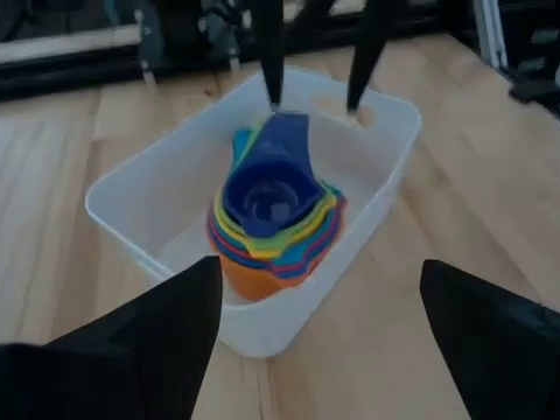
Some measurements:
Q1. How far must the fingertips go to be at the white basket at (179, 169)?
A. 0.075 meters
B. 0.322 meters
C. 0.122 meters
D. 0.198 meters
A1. D.

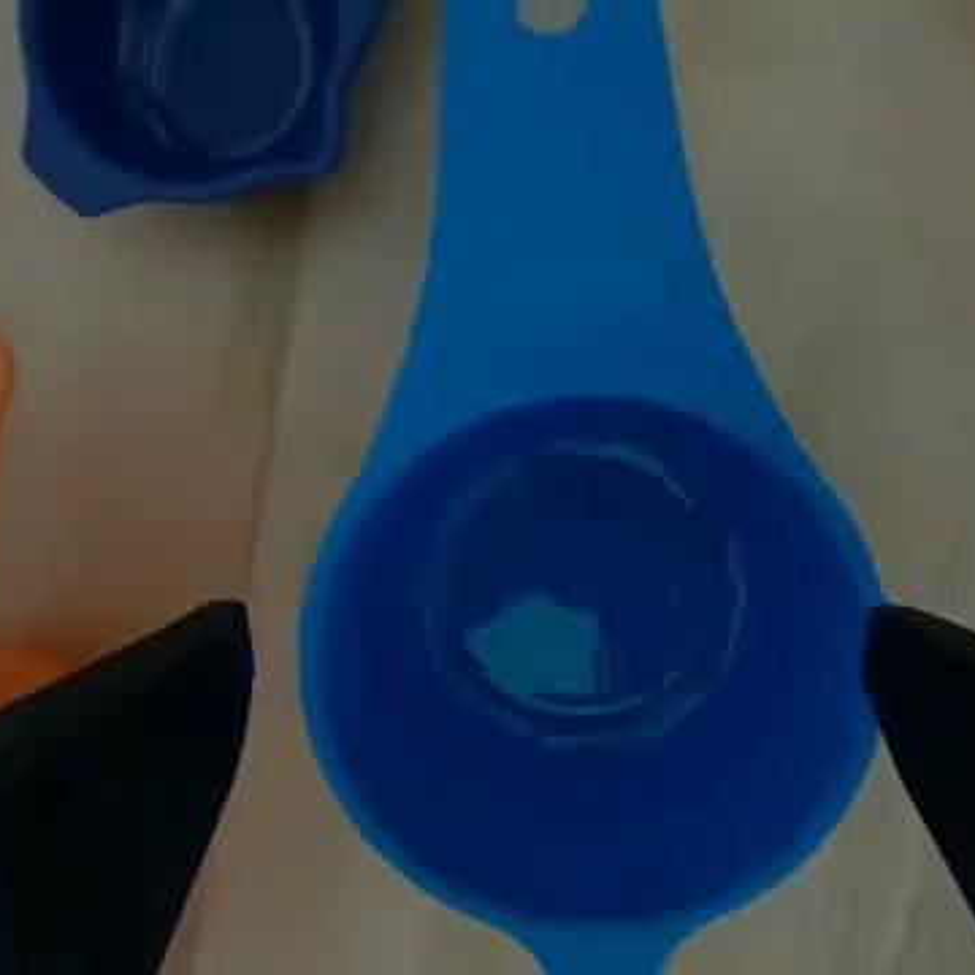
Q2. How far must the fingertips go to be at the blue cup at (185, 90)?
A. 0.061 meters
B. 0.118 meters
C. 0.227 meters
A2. B.

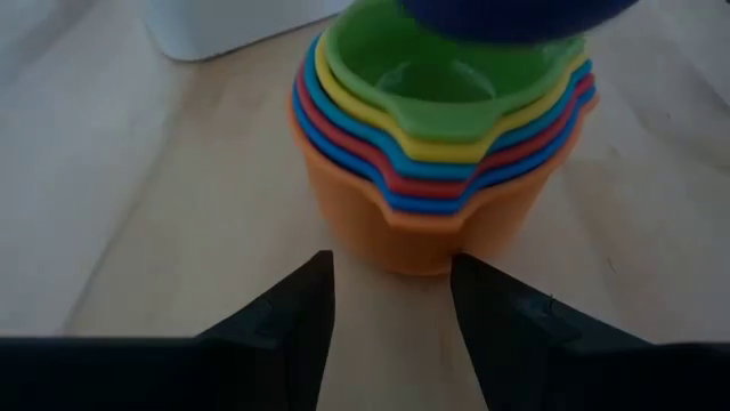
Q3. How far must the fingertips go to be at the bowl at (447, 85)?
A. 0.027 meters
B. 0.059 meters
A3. B.

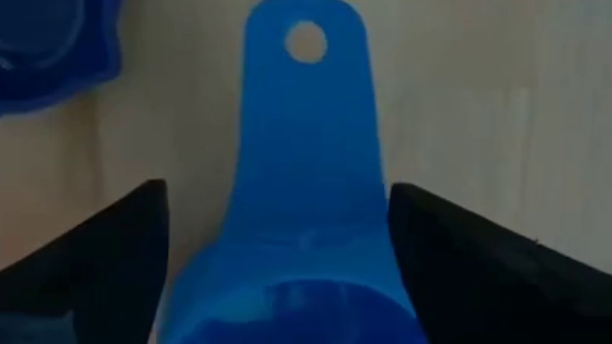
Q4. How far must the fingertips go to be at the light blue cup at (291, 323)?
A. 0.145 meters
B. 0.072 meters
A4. B.

